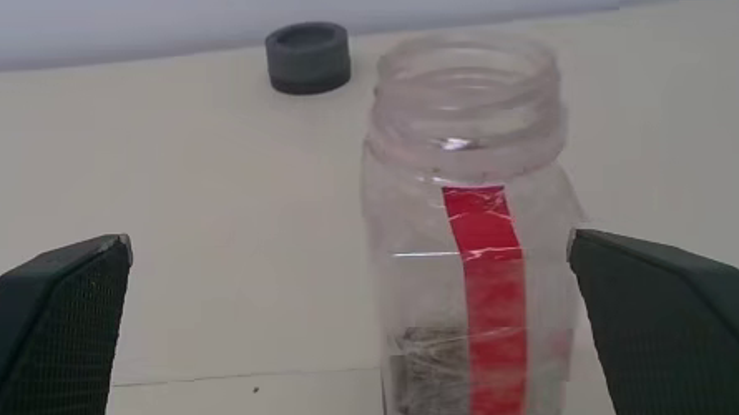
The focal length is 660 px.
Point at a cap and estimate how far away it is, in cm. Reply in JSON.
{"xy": [309, 62], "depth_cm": 49.6}
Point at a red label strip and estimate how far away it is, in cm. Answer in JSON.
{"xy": [479, 216], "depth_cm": 15.5}
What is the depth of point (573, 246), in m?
0.103
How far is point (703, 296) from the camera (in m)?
0.072
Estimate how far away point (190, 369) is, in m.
0.288
